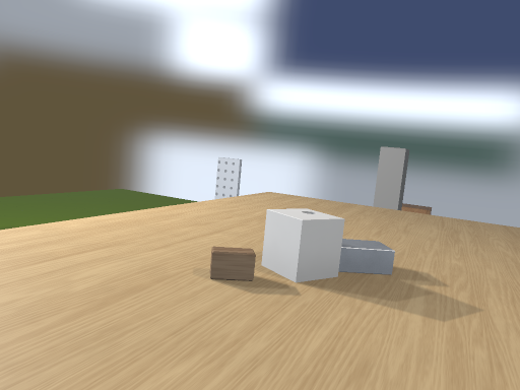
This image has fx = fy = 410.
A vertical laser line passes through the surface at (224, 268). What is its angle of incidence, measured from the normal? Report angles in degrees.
90°

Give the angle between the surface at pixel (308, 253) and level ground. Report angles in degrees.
90°

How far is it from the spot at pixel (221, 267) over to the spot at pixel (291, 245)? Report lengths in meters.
0.077 m

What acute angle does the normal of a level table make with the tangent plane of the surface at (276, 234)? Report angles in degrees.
0°

